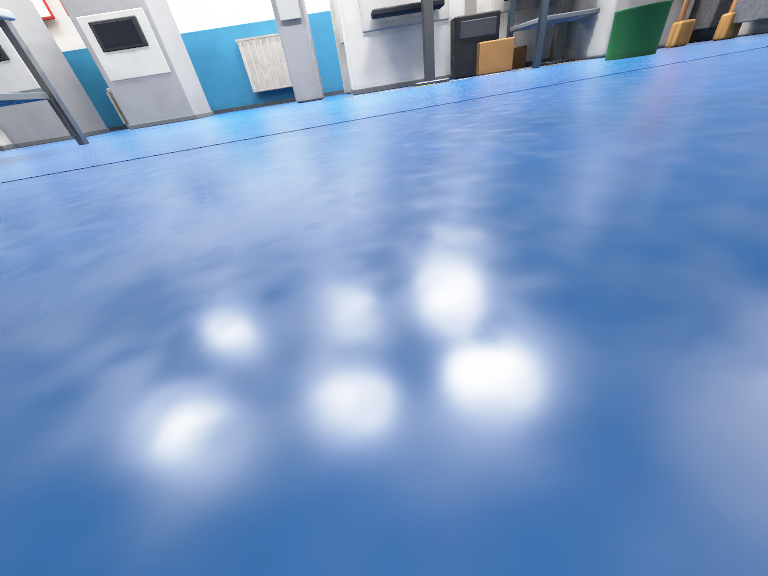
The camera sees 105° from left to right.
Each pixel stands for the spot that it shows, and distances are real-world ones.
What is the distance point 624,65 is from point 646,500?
2197 millimetres

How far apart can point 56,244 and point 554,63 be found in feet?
14.287

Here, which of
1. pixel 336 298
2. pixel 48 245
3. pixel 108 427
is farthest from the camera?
pixel 48 245

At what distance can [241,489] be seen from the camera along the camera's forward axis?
0.092 m

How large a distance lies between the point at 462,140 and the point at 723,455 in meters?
0.501

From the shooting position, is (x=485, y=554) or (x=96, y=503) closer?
(x=485, y=554)

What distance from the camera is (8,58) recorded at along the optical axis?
11.755 feet

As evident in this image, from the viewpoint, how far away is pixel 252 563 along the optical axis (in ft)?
0.251

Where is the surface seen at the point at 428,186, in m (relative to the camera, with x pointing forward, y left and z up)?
(0.313, -0.047, 0.108)

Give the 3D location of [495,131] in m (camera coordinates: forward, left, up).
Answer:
(0.514, -0.195, 0.274)

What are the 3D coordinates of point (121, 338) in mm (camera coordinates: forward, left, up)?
(164, 147, -28)

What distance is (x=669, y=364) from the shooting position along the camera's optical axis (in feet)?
0.352

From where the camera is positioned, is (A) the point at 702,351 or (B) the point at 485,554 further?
(A) the point at 702,351

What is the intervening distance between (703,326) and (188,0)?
690.5cm

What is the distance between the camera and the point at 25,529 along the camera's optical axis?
0.090m

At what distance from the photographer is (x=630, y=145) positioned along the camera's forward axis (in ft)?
1.111

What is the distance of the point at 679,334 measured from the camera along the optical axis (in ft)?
0.385

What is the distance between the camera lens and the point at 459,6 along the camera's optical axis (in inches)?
125.77

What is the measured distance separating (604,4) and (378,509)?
13.976 ft

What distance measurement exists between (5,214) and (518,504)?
0.796m

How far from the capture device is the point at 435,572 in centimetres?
7.1

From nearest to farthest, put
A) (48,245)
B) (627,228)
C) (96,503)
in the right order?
(96,503), (627,228), (48,245)

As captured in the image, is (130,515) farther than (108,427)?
No
